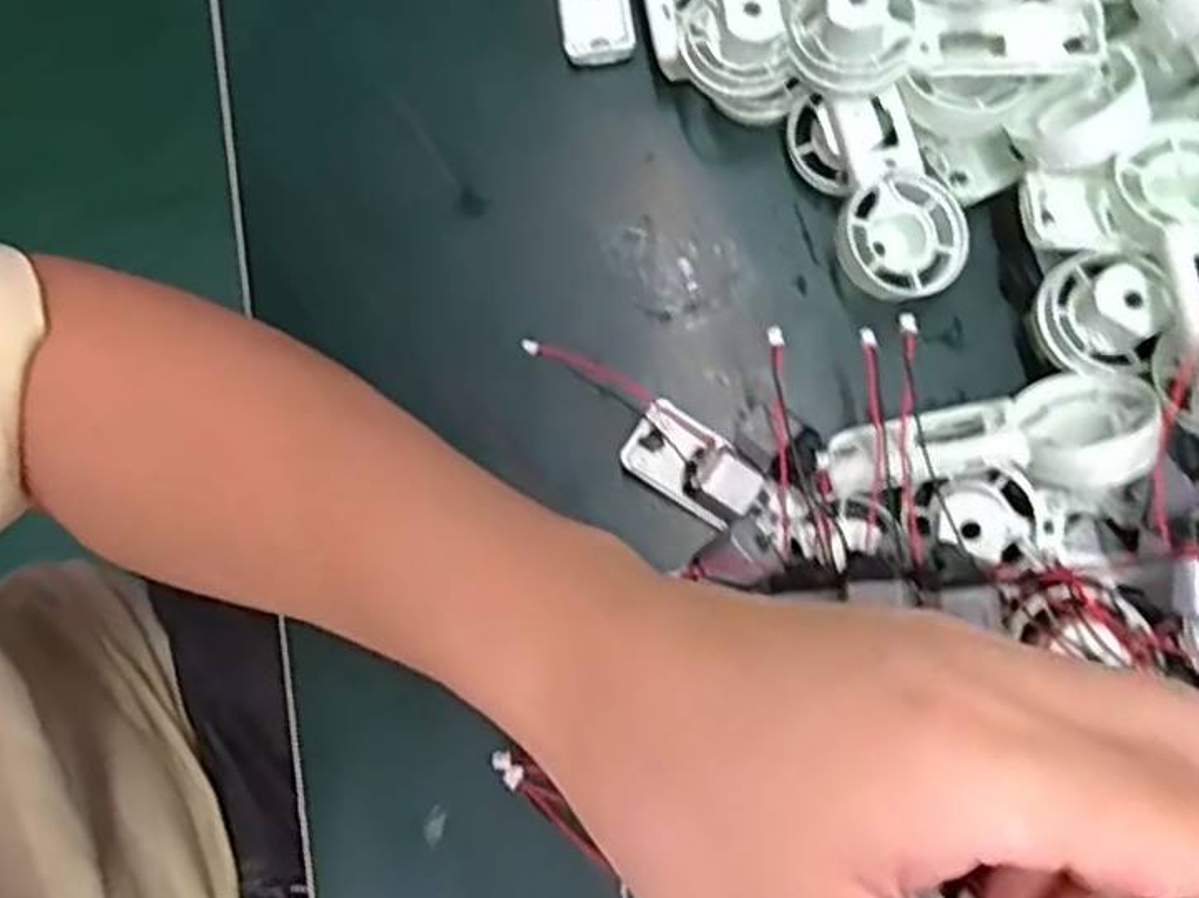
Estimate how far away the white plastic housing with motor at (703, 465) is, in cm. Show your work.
Edges: (636, 424), (762, 506)
Actual span: about 4.7 cm
Apparent span = sqrt((762 - 636)^2 + (506 - 424)^2) = 150 px
Focal length: about 980 px
Distance from the camera = focal length * actual span / apparent span = 980 * 4.7 / 150 = 30.7 cm
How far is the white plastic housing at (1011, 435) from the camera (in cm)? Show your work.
Edges: (829, 441), (1158, 439)
Actual span: about 9.7 cm
Apparent span = sqrt((1158 - 829)^2 + (441 - 439)^2) = 329 px
Distance from the camera = focal length * actual span / apparent span = 980 * 9.7 / 329 = 28.9 cm
